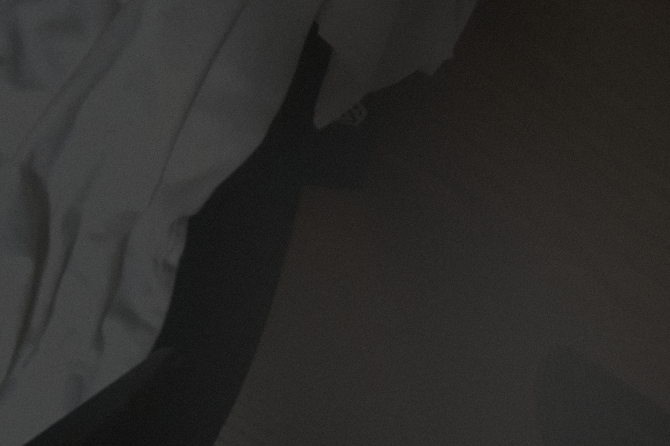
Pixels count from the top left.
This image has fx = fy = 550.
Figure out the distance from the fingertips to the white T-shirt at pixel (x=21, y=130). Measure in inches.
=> about 6.9 inches
